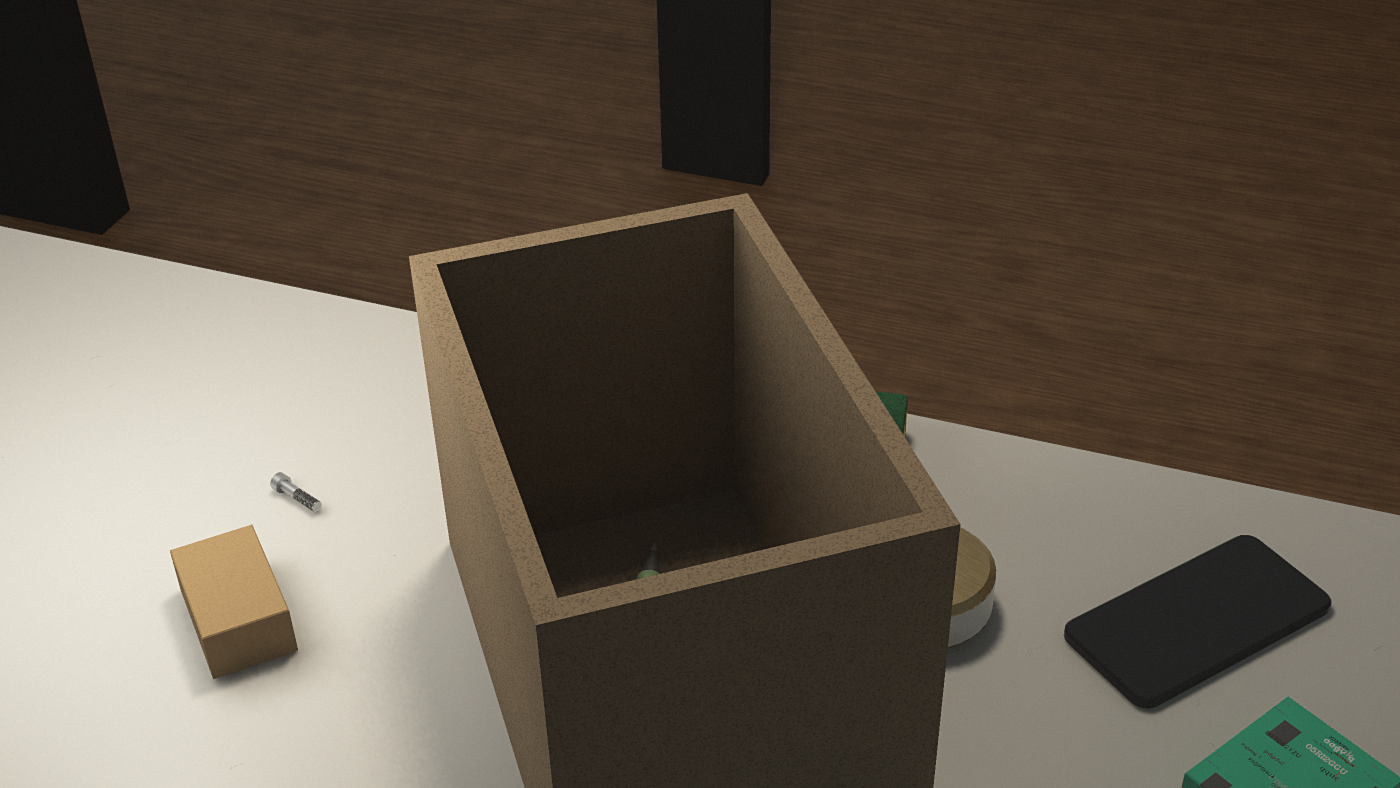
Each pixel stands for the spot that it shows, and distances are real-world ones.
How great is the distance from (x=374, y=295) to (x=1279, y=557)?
1921 mm

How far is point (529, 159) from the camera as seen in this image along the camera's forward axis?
10.186 feet

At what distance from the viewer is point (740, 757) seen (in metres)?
0.866

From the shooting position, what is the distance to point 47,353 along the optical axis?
1.293 meters

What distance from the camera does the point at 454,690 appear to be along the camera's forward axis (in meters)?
1.032

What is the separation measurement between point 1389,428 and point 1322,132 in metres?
0.826

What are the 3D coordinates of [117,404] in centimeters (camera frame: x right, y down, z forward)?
(-40.9, 0.7, 124.5)

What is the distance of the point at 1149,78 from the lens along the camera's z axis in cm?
329.7

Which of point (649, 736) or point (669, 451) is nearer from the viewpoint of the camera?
point (649, 736)

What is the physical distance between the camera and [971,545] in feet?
3.509

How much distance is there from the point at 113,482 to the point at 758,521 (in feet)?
1.417

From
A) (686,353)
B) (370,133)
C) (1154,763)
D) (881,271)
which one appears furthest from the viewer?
(370,133)

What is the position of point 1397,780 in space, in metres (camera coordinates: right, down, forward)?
(0.368, 0.204, 0.937)

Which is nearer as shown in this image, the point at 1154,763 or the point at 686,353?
the point at 1154,763

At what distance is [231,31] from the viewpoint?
3.503 metres

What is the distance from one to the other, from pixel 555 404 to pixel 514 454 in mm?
42

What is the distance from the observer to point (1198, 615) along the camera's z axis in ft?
3.471

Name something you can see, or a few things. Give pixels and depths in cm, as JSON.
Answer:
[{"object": "bolt", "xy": [294, 491], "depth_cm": 115.6}]
